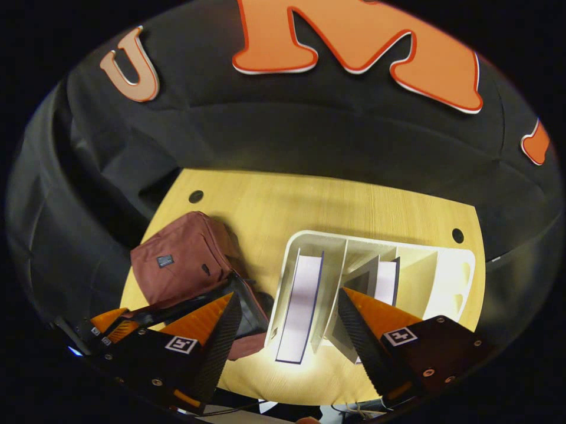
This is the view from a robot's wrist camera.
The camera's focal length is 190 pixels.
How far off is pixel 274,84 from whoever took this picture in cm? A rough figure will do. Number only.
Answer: 23
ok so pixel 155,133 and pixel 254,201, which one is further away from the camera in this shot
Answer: pixel 254,201
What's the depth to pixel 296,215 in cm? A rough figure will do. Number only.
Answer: 49
